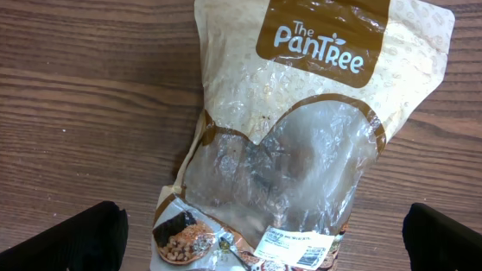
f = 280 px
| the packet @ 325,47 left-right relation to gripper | right |
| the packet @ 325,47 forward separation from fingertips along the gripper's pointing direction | 3.6 in |
